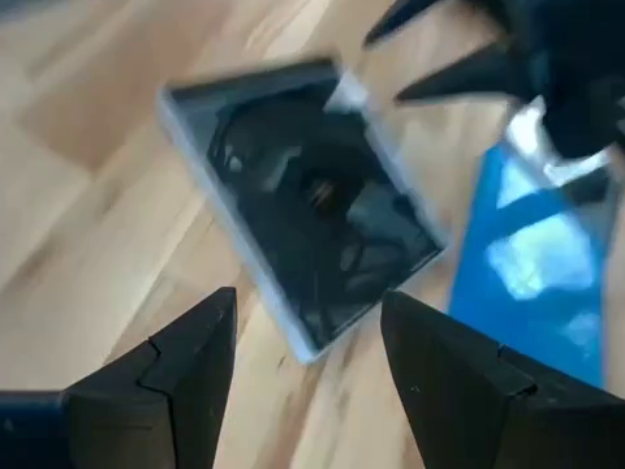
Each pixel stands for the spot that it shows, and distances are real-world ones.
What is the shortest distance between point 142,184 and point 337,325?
116 mm

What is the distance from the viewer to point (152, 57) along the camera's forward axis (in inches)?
8.23

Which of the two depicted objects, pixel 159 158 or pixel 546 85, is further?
pixel 546 85

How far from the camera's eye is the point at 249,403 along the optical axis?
0.579 ft

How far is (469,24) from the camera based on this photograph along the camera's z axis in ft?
1.41

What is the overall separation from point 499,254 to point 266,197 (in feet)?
0.60

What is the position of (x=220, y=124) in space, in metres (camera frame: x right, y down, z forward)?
(-0.048, -0.057, 0.217)

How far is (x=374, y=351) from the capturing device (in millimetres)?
223

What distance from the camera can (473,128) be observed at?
36.0 centimetres

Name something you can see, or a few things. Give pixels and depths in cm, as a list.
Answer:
- case (304,215): 22.7 cm

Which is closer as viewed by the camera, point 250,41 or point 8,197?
point 8,197

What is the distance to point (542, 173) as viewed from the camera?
39.1 cm

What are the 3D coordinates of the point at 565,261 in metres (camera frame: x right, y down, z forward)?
(0.204, 0.022, 0.356)

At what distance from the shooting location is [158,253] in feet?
0.58

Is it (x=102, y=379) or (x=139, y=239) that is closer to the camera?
(x=102, y=379)

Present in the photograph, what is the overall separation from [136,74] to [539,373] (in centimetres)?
20.6

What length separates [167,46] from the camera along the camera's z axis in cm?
21.6

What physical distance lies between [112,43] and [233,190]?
93mm
